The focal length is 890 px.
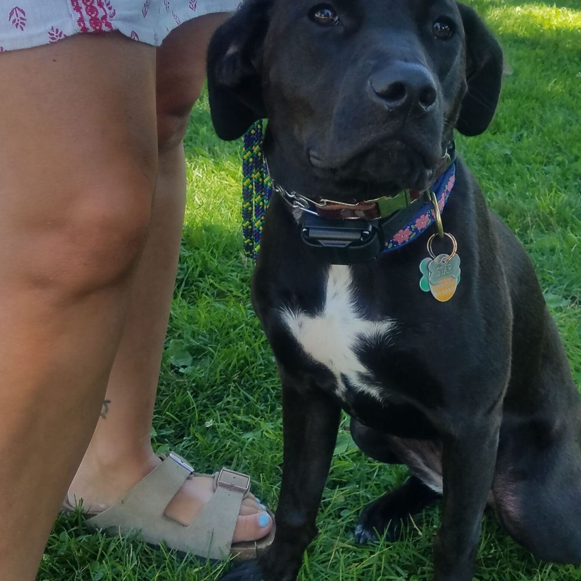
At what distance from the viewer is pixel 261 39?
5.91 ft

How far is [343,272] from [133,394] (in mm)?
624

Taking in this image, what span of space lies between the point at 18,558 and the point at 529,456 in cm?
111

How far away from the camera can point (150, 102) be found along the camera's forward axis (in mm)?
1392

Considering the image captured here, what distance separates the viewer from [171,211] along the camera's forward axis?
1.95 m

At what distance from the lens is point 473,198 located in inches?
71.8

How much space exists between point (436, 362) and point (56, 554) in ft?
3.08

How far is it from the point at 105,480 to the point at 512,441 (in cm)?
93

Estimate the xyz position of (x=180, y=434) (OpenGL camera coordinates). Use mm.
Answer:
(-298, -391, -2450)

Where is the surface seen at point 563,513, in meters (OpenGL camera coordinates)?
(0.57, -0.47, -1.91)

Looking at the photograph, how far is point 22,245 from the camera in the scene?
1292mm

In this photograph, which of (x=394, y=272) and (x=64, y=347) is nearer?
(x=64, y=347)

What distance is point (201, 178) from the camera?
11.7 ft

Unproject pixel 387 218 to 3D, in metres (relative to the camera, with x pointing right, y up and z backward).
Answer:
(0.18, 0.14, -1.67)

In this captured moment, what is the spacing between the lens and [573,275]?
125 inches

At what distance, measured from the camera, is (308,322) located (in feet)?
5.71

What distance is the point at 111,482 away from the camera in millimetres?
2072

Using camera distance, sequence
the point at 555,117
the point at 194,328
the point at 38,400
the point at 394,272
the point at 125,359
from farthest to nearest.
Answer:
the point at 555,117 > the point at 194,328 > the point at 125,359 > the point at 394,272 > the point at 38,400

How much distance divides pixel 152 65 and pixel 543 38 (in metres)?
4.71

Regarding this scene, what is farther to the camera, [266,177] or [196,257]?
[196,257]

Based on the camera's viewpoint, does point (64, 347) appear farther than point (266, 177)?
No

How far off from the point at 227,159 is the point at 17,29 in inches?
102

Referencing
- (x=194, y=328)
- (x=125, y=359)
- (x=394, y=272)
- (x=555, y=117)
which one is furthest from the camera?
(x=555, y=117)
